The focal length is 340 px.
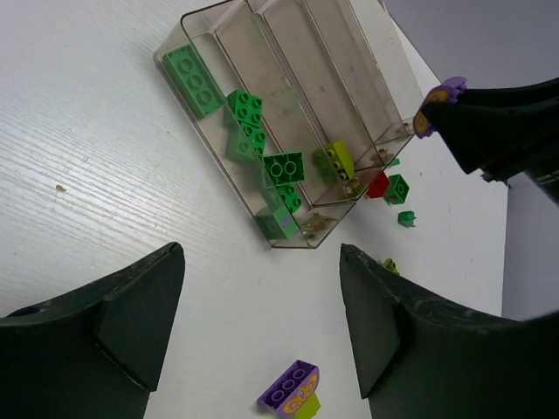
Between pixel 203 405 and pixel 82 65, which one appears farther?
pixel 203 405

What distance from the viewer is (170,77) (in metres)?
0.311

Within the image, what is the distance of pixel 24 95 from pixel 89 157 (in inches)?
2.34

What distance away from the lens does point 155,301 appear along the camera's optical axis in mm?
114

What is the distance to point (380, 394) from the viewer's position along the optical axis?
0.093 meters

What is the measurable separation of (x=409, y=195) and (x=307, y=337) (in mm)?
299

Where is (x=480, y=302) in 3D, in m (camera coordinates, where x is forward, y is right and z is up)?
(0.685, 0.419, -0.181)

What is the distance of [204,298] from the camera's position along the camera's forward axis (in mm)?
319

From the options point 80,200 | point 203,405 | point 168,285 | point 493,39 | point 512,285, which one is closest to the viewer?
point 168,285

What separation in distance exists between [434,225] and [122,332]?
0.602 m

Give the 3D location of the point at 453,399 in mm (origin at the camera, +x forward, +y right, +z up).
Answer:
(60, 32, -33)

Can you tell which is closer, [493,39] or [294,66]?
[294,66]

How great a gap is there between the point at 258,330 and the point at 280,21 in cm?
35.8

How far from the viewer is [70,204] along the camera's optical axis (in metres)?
0.258

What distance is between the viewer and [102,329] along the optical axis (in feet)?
0.262

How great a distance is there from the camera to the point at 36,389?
6.1 cm

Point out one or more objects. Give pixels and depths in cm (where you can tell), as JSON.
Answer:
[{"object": "tray", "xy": [201, 26], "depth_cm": 31.6}, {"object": "lime brick", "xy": [339, 160]}, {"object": "held purple brick", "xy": [439, 98], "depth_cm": 33.1}]

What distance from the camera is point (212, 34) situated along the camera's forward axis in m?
0.350
